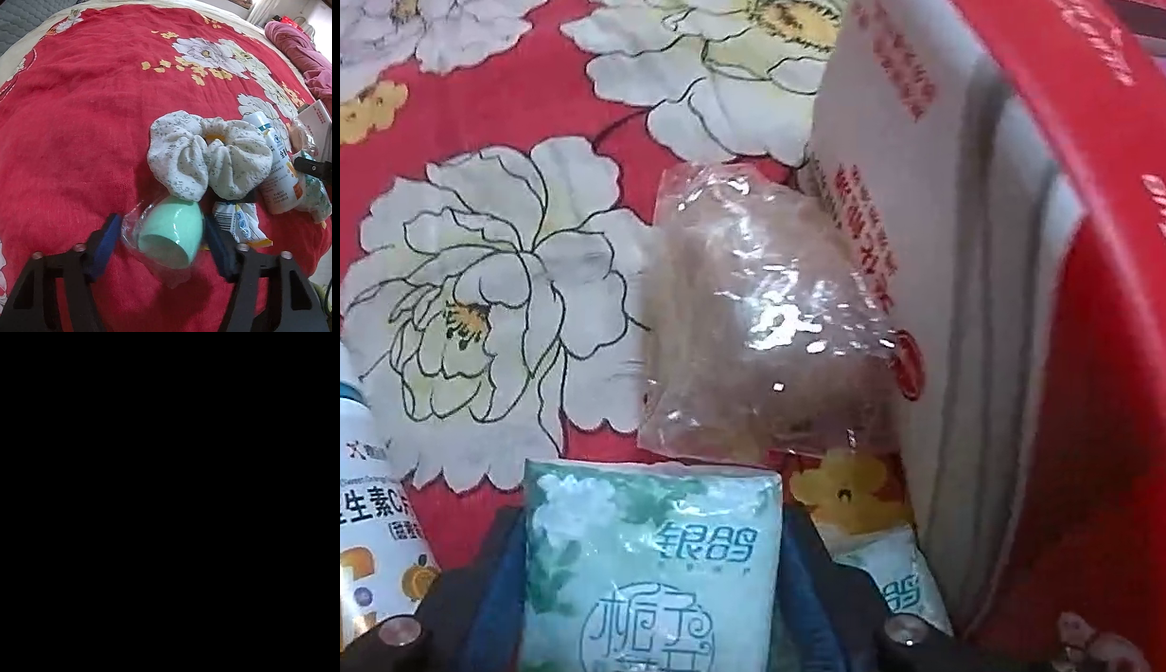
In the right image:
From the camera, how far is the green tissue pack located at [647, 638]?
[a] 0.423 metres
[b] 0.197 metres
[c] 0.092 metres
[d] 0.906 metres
c
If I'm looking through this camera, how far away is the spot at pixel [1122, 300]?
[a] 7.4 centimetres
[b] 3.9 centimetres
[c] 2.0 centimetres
a
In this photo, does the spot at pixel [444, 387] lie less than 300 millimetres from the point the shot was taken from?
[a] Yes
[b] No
a
